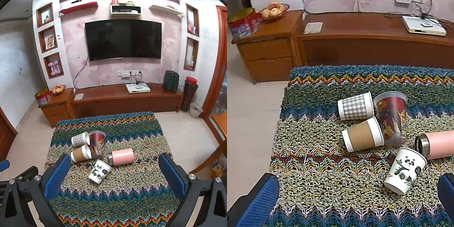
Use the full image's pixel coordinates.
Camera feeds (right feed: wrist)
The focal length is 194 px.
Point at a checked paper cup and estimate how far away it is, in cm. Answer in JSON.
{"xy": [355, 106], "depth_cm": 47.0}
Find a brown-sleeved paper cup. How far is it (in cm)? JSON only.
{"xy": [362, 134], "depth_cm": 42.2}
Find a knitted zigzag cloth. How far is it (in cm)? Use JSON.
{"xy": [355, 224], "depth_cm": 36.6}
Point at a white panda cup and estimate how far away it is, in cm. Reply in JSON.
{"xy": [404, 170], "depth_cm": 37.3}
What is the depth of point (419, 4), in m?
1.416
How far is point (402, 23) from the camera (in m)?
1.410
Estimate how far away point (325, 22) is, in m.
1.398
